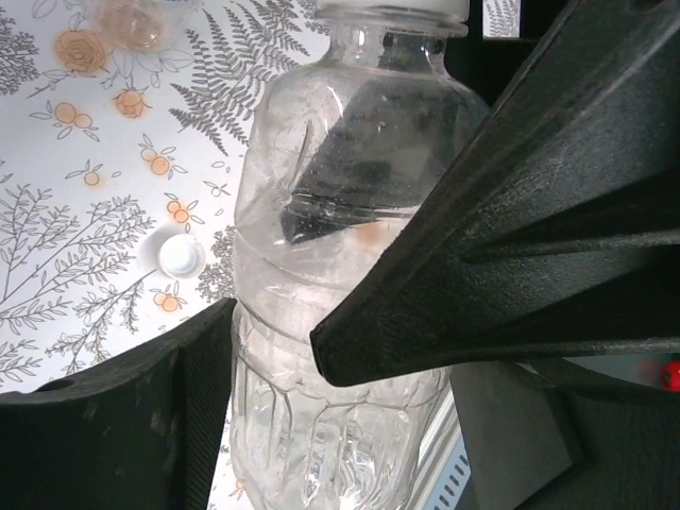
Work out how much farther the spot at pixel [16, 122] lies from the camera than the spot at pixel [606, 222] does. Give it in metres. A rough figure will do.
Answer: 0.17 meters
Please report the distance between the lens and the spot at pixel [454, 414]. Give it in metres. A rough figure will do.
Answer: 0.43 meters
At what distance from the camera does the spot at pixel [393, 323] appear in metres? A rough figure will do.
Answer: 0.08 meters
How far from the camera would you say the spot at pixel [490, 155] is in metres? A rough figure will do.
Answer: 0.06 meters
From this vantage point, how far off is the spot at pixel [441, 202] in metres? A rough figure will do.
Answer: 0.07 meters
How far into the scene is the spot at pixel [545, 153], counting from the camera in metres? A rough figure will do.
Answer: 0.06 meters
